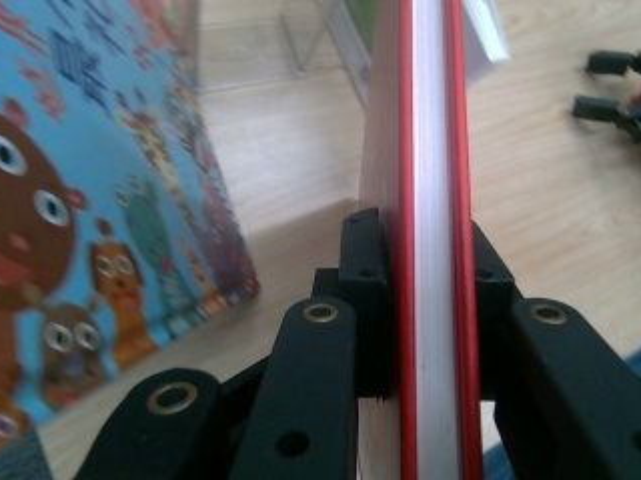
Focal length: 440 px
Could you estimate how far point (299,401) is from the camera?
About 5.7 centimeters from the camera.
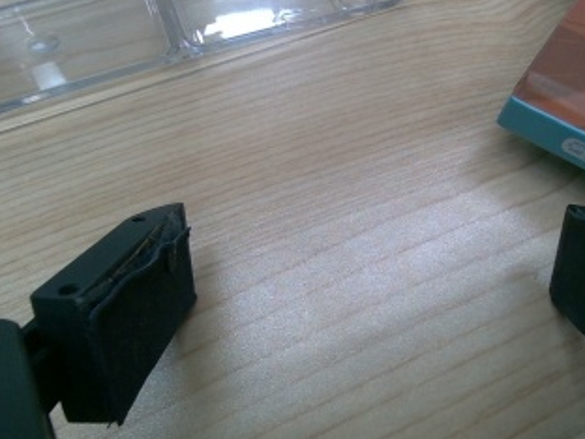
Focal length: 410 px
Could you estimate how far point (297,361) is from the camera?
About 9.2 centimeters from the camera.
